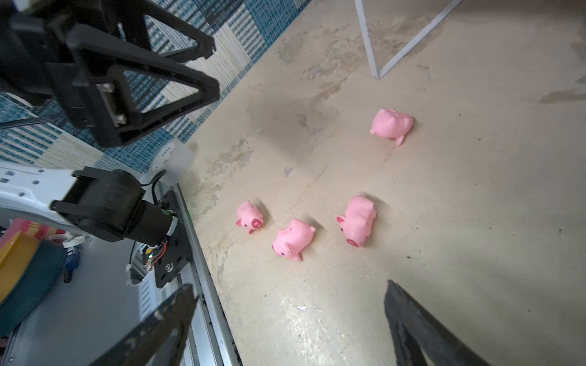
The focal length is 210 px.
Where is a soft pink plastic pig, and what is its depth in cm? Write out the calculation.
Position in the image: (296, 237)
Endpoints: (278, 232), (306, 246)
Span in the image = √((306 − 278)² + (246 − 232)²) = 31 px
True span ≈ 3.4 cm
Distance = focal length × true span ÷ span in the image = 210 × 3.4 ÷ 31 = 23.0 cm
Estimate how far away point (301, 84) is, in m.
0.405
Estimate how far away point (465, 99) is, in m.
0.222
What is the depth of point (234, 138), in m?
0.438
